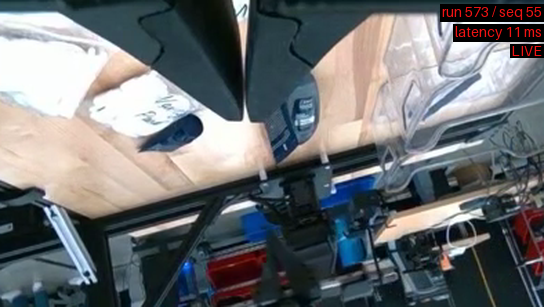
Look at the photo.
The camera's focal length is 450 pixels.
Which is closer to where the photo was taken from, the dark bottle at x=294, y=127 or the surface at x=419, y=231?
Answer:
The dark bottle at x=294, y=127.
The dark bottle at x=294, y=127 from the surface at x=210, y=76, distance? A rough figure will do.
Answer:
45 cm.
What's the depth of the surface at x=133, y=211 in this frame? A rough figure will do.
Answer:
78 cm.
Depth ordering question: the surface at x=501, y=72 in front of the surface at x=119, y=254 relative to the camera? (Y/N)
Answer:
Y.
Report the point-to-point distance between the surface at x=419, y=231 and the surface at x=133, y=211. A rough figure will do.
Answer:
209 cm.
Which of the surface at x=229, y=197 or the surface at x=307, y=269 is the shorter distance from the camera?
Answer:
The surface at x=307, y=269.
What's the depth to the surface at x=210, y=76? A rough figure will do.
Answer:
8 cm.
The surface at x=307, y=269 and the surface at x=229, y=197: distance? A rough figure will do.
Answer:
31 cm.
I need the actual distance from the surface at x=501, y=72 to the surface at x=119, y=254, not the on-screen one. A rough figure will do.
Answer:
71 cm.
